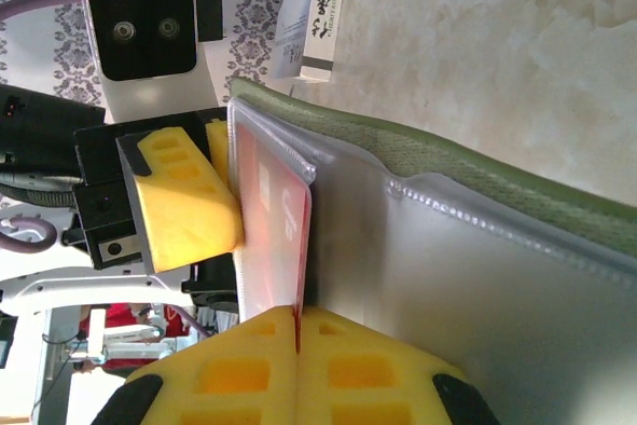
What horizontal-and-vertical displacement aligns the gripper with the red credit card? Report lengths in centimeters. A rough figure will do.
Left by 1 centimeter / up by 2 centimeters.
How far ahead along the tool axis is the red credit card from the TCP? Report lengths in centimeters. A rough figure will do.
3 centimeters.
